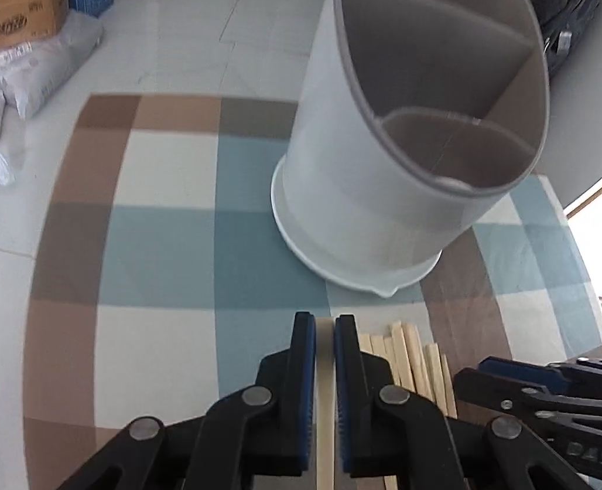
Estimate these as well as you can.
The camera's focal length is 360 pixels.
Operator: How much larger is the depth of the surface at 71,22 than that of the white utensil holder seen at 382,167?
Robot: My estimate is 21.8 inches.
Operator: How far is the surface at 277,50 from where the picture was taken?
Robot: The surface at 277,50 sits about 37.6 inches away.
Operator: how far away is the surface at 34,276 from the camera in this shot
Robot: Close to 5.9 inches.
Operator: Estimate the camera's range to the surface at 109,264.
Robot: Depth: 6.5 inches.
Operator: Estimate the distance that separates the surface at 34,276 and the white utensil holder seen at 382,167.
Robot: ~6.8 inches
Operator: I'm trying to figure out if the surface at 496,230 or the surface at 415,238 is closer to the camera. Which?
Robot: The nearer one is the surface at 415,238.
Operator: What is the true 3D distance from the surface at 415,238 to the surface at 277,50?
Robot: Around 39.3 inches.
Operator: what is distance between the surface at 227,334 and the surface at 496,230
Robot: It comes to 8.2 inches.
